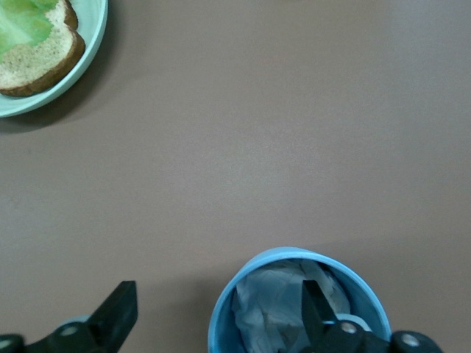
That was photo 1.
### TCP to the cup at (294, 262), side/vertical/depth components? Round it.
Right: 2 inches, up: 0 inches, forward: 1 inch

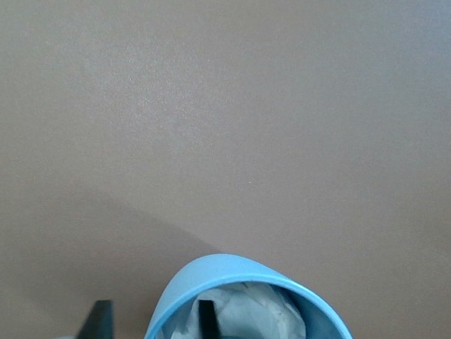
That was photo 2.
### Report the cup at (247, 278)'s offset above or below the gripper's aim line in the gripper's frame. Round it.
Up: 1 inch

